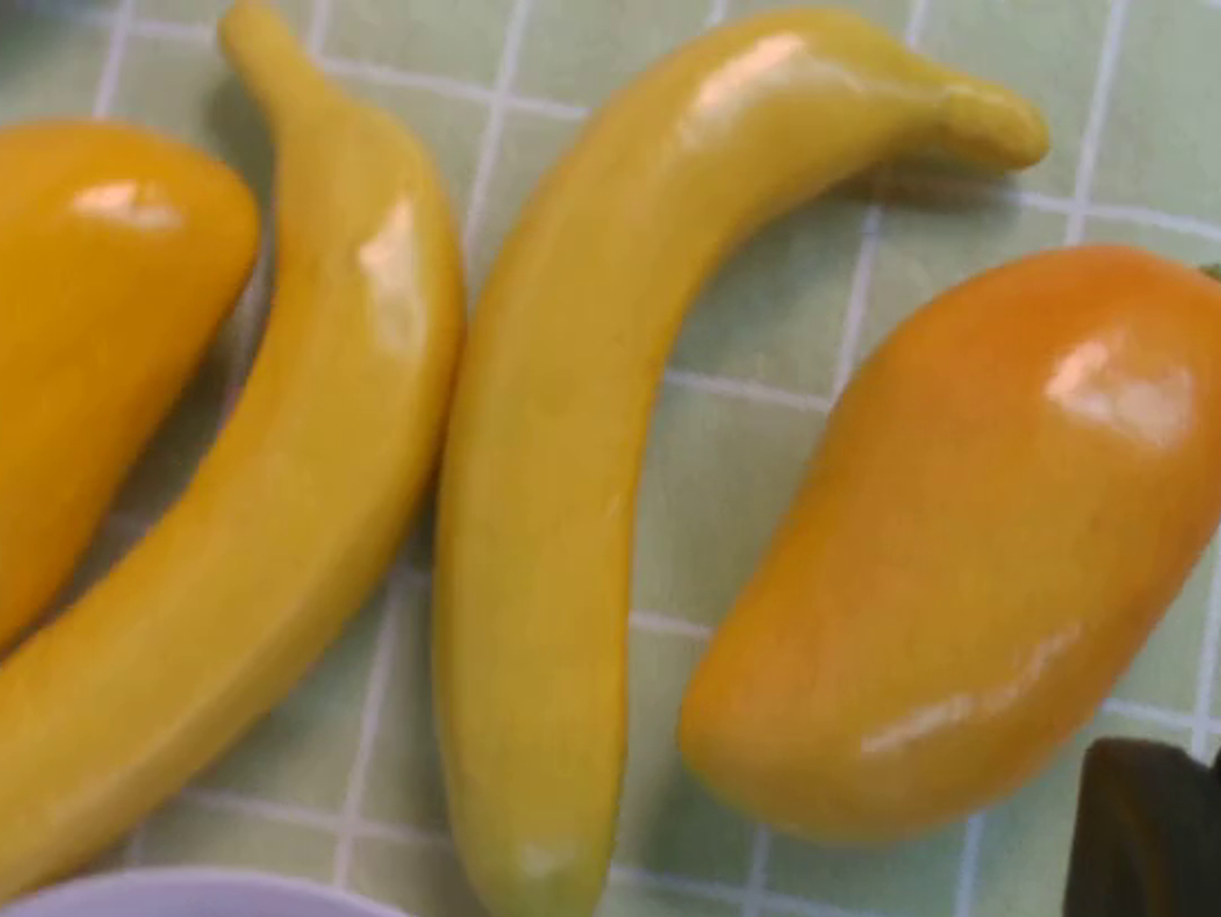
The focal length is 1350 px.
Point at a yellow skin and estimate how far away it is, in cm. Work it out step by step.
Pixel: (128, 694)
Endpoints: (99, 849), (379, 113)
Size in pixels = √((379 − 99)² + (849 − 113)²) = 787 px
Physical size ≈ 14.5 cm
Distance = focal length × physical size / size in pixels = 1350 × 14.5 / 787 = 24.9 cm
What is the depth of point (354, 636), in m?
0.270
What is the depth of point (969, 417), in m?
0.219
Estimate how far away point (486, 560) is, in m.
0.233
